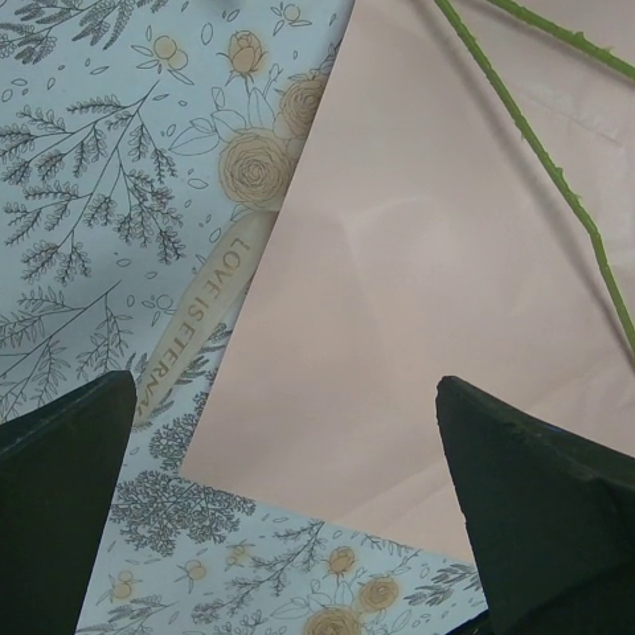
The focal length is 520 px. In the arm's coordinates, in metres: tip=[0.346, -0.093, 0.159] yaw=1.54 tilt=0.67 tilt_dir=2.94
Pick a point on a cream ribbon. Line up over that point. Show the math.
Cream ribbon: pixel (226, 271)
Spot straight below the gripper: (252, 300)
Offset right in the picture ≈ -0.012 m
Offset up in the picture ≈ 0.016 m
Picture right, in the arm's axes = (cos(yaw), sin(yaw)) = (cos(1.54), sin(1.54)) = (0.031, 1.000)
Picture up, in the arm's axes = (-sin(yaw), cos(yaw)) = (-1.000, 0.031)
Move = offset right × picture right + offset up × picture up = -0.012 × (0.031, 1.000) + 0.016 × (-1.000, 0.031) = (-0.016, -0.012) m
New position = tip + move = (0.346, -0.093) + (-0.016, -0.012) = (0.330, -0.105) m
Length of the move = √((-0.016)² + (-0.012)²) = 0.02000 m
Already lined up (within 0.02 m)? 0.02000 ≥ 0.02, so no
